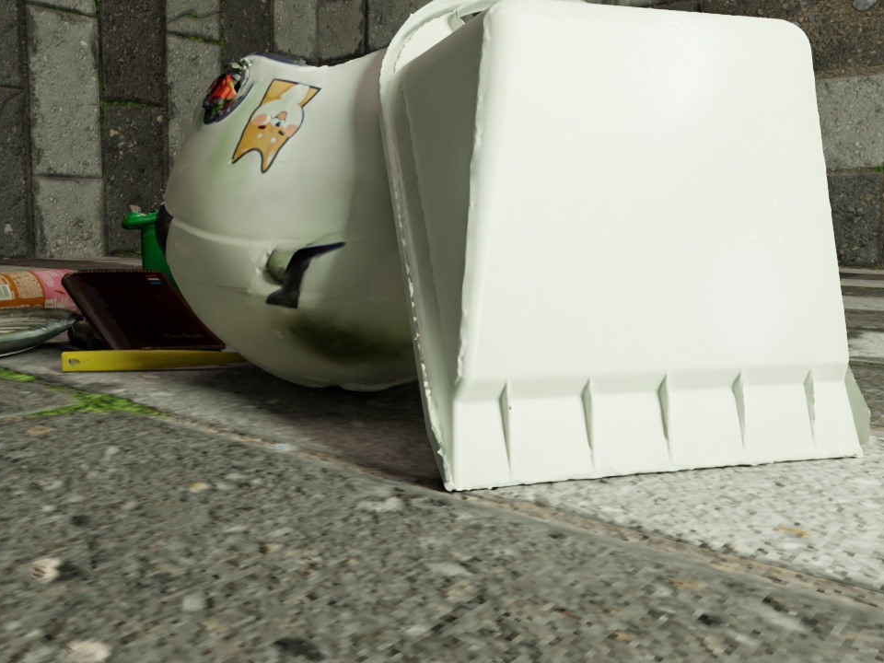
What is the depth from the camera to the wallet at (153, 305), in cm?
70.1
